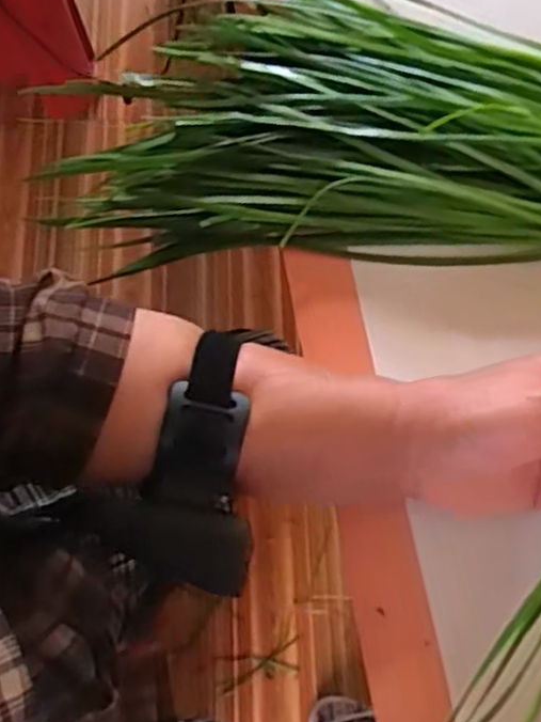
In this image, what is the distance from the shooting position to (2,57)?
1.048 m

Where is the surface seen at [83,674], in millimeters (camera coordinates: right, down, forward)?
(-80, 132, 333)

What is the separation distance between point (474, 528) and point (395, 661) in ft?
0.230

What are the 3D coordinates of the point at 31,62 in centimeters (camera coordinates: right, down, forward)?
(-34.5, -43.0, 106.9)

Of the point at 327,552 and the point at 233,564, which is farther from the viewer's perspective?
the point at 327,552

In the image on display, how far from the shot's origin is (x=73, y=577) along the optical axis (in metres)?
0.450

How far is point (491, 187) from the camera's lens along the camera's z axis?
15.83 inches

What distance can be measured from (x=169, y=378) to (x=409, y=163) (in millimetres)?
170

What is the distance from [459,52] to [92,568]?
1.201 ft

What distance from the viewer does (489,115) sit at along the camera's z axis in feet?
1.285

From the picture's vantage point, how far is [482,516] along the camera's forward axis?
0.376 m

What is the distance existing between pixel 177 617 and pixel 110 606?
618 mm

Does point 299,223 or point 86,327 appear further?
point 299,223

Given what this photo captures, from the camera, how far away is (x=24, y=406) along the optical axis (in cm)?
32.0

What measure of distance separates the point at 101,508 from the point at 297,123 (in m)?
0.222

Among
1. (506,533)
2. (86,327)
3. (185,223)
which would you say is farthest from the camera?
(185,223)

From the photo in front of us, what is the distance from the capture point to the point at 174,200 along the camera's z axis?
0.411m

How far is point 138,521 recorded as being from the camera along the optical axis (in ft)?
1.128

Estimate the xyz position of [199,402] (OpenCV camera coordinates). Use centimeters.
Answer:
(-3.2, 1.7, 33.7)

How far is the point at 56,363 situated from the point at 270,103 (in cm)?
19.1

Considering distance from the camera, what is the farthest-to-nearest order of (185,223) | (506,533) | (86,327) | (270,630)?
(270,630) → (185,223) → (506,533) → (86,327)

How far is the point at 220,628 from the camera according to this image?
103.1cm
